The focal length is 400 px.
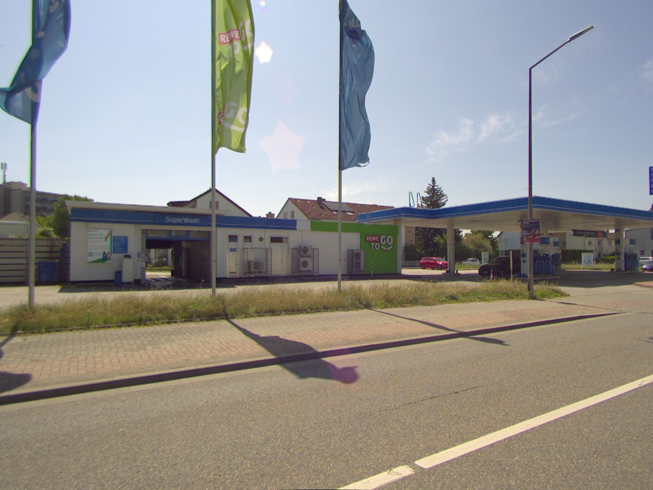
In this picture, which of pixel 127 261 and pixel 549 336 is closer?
pixel 549 336

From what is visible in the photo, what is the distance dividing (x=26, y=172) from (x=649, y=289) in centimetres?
2360

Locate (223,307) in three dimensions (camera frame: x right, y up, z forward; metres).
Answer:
(-2.47, -1.44, 9.66)

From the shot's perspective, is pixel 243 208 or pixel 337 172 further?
pixel 243 208

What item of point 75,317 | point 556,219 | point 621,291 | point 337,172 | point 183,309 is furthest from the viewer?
point 556,219

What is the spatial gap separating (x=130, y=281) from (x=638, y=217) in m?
38.3

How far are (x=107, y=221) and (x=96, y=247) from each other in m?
1.47

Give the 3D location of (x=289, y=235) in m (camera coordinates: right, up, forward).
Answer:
(-2.56, 0.62, 27.61)

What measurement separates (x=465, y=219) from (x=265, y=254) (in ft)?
57.9

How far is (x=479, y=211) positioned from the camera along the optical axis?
28.3 metres

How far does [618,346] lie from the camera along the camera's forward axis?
21.9ft

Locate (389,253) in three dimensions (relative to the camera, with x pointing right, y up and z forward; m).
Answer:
(5.07, -0.68, 32.10)

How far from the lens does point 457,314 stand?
1001 centimetres

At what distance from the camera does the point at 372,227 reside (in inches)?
1224

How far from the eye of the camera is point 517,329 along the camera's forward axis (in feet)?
27.9

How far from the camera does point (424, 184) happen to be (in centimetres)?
7631

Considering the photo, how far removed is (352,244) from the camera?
3026 cm

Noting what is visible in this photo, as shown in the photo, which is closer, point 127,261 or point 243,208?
point 127,261

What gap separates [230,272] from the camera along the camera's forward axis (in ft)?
84.0

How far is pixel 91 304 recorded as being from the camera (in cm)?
895

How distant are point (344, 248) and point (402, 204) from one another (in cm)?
537

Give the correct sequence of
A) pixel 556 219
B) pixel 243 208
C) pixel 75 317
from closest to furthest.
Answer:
pixel 75 317, pixel 556 219, pixel 243 208

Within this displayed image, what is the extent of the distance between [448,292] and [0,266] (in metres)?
22.4
